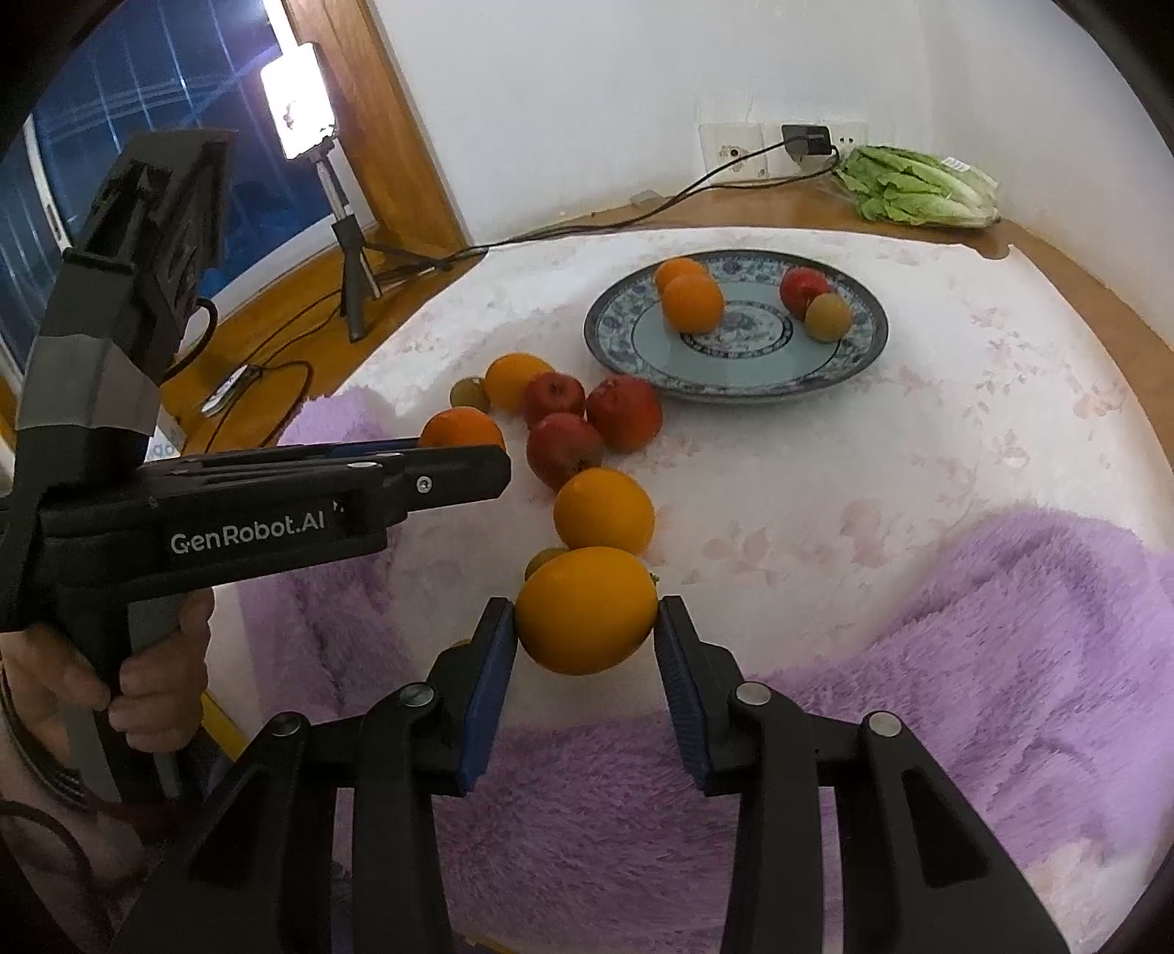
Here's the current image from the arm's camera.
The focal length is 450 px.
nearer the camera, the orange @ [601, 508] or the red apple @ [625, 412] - the orange
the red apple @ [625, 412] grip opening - 1.2 in
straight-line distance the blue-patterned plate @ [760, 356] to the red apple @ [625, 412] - 3.6 in
